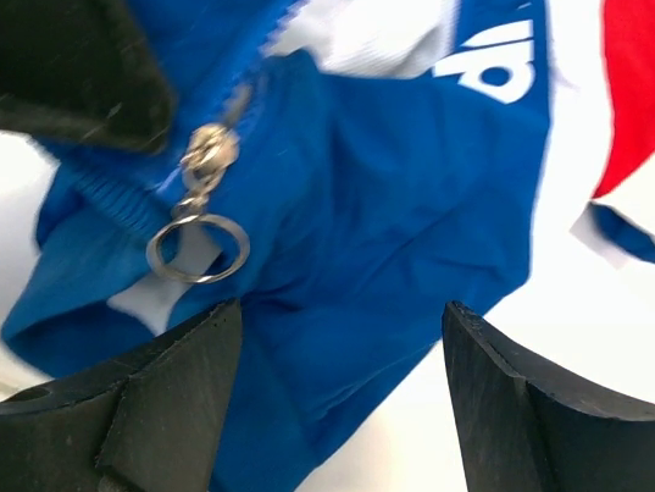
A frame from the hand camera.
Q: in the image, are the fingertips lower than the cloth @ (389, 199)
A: yes
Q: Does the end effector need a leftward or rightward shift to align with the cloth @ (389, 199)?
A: right
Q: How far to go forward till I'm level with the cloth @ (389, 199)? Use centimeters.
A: 8.0cm
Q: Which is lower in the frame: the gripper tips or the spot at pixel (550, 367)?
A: the spot at pixel (550, 367)
